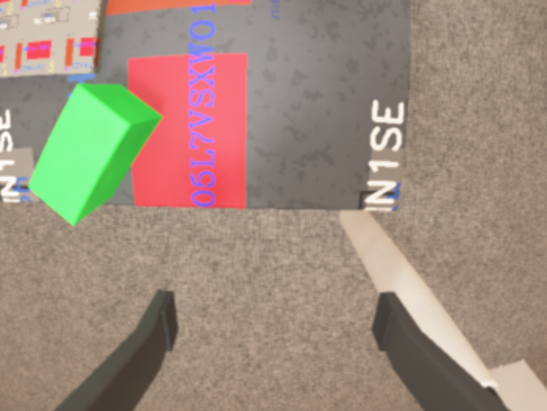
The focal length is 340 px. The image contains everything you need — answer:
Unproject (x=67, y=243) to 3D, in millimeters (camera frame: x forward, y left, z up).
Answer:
(1054, 745, -141)

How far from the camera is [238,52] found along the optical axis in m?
0.226

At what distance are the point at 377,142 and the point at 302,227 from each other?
2.652 feet

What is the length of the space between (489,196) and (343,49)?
1090 mm

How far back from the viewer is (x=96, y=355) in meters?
1.234

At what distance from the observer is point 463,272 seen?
3.714 ft

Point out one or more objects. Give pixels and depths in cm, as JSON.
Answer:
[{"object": "block", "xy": [92, 149], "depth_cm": 18.0}]

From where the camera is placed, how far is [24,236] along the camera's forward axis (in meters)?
1.044

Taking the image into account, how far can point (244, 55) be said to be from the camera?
227mm

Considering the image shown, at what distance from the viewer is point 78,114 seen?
0.566ft

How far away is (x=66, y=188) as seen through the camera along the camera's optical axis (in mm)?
187

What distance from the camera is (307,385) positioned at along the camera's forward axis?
129.1 cm

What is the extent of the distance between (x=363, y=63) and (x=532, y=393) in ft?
5.993

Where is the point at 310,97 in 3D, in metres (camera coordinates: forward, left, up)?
(0.239, -0.028, 0.080)
